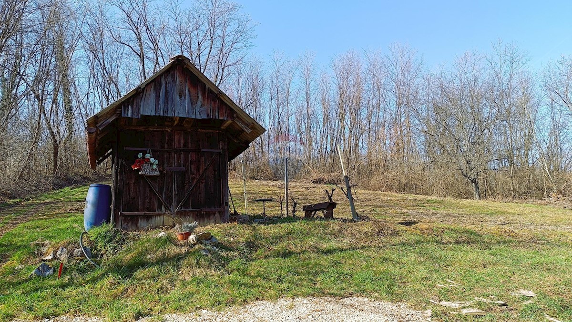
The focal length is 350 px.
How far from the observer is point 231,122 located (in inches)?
332

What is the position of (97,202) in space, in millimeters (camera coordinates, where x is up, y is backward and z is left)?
(-943, -7895, 4274)

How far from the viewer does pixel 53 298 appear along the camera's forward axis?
4.86m

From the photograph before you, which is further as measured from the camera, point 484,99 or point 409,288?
point 484,99

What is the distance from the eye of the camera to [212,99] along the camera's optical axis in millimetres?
8211

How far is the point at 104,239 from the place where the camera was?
6699mm

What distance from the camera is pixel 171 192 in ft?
27.4

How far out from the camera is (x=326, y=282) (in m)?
5.39

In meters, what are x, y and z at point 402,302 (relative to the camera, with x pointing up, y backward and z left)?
(-1.87, -4.59, -1.53)

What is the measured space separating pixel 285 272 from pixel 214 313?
1727 millimetres

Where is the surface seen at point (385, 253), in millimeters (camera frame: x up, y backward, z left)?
(-1902, -7145, -2044)

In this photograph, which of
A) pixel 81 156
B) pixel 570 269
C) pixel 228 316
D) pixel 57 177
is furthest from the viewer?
pixel 81 156

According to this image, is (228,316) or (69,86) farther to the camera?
(69,86)

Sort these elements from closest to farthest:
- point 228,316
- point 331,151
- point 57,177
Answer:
point 228,316 → point 57,177 → point 331,151

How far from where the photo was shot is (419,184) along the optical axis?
24609 mm

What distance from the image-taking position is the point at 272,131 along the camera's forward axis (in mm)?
34656

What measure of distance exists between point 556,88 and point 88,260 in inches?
1152

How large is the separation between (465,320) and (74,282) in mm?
5544

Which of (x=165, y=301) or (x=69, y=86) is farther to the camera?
(x=69, y=86)

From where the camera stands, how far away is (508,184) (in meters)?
23.8

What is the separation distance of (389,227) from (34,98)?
2305 centimetres

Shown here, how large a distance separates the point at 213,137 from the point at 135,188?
221 centimetres

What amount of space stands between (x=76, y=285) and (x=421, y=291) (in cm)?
518
